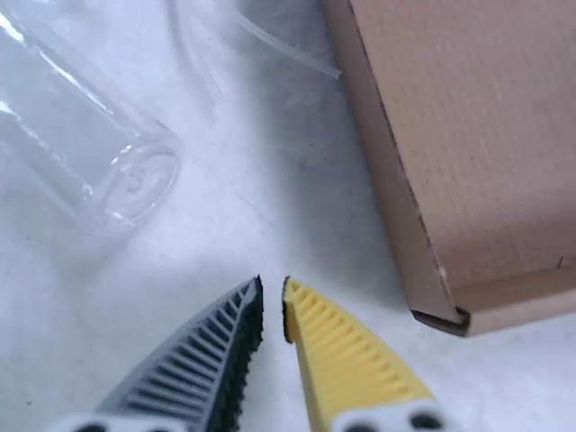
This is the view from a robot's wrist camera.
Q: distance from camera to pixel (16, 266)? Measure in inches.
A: 6
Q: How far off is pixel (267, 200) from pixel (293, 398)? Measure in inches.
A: 3
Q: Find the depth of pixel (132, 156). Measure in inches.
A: 6
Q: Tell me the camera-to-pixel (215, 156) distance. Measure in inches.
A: 6
